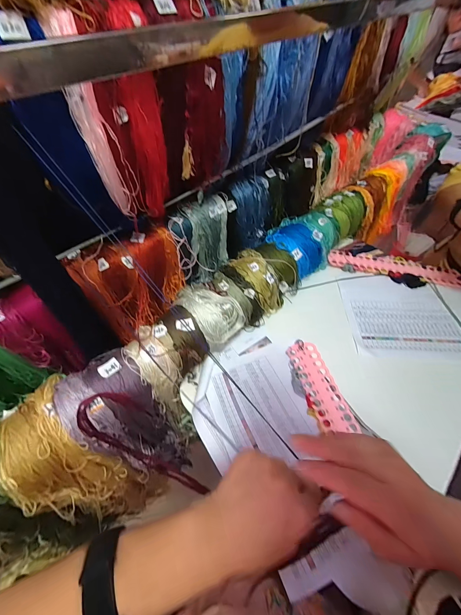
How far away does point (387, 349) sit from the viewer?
0.509m

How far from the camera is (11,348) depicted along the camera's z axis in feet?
1.320

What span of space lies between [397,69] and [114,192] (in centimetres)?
77.9

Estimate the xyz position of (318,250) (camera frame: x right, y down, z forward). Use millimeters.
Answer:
(185, -124, 557)

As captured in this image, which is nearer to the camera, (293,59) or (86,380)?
(86,380)

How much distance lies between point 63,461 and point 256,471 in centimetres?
27.0

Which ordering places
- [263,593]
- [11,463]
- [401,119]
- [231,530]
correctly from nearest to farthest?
[231,530] < [11,463] < [263,593] < [401,119]

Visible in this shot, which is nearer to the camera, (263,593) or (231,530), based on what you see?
(231,530)

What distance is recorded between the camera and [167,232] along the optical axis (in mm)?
492

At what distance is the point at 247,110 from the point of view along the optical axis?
43.9 centimetres

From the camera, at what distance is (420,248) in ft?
5.137

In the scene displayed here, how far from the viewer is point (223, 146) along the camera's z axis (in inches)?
17.59

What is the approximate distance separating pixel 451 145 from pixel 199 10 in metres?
1.832

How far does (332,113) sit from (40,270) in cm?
70.2

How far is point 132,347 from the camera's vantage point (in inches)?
15.92

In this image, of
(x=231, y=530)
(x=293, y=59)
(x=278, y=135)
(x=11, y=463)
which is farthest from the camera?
(x=278, y=135)

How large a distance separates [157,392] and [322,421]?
26.7cm

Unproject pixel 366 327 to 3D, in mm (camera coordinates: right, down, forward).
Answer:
(269, 37, 536)

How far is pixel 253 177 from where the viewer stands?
58.4 centimetres

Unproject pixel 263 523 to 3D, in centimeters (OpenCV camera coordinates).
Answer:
(2.3, 15.8, 20.6)

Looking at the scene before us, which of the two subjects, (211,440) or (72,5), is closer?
(72,5)

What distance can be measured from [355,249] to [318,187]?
0.226 m

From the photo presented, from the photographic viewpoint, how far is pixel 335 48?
47.6 centimetres
